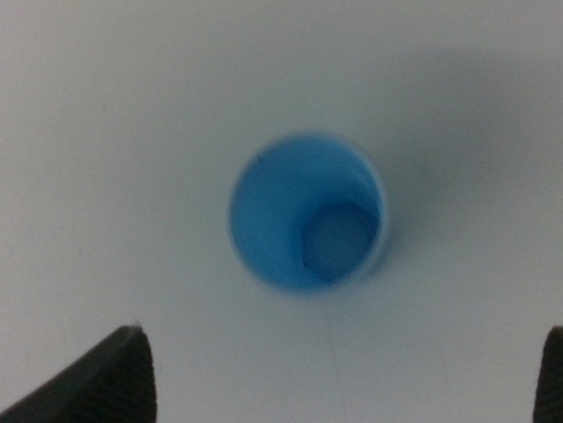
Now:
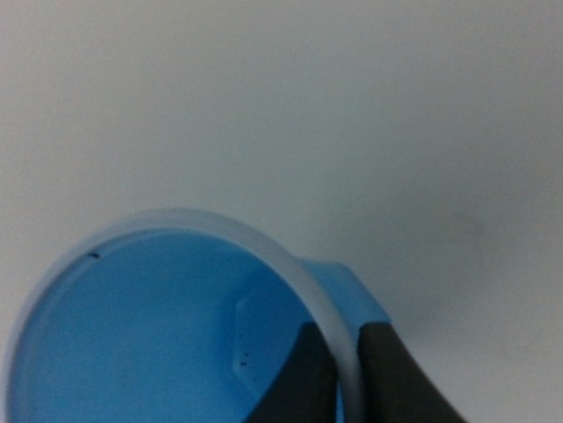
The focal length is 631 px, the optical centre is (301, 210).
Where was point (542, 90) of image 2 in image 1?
[455, 87]
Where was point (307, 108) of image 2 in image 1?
[321, 100]
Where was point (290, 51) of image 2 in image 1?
[311, 68]
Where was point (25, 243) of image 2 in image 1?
[141, 186]
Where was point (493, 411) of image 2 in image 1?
[431, 265]
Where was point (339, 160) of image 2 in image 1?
[340, 129]
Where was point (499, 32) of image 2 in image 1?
[430, 56]
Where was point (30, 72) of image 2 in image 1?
[147, 83]
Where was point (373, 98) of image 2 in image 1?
[360, 94]
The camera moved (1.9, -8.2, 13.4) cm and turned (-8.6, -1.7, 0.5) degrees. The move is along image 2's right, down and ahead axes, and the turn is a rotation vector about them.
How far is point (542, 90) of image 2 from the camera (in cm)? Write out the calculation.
Match in image 1: (455, 87)
Lens distortion: small
With the camera's turn undone = (455, 87) rotated by (8.6, 1.7, -0.5) degrees = (480, -18)
Parallax in y = -18 - 90 = -108 px
Pixels from centre = -18 - 210 = -228 px
Depth = (focal length · move down - pixels from centre · move ahead) / parallax = (631 · (-8.2) - (-228) · 13.4) / (-108) = (-5174.2 - (-3055.2)) / (-108) = -2119 / (-108) = 19.6 cm
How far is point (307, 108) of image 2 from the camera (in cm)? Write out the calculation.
Match in image 1: (321, 100)
Lens distortion: small
With the camera's turn undone = (321, 100) rotated by (8.6, 1.7, -0.5) degrees = (340, -1)
Parallax in y = -1 - 108 = -109 px
Pixels from centre = -1 - 210 = -211 px
Depth = (focal length · move down - pixels from centre · move ahead) / parallax = (631 · (-8.2) - (-211) · 13.4) / (-109) = (-5174.2 - (-2827.4)) / (-109) = -2346.8 / (-109) = 21.5 cm
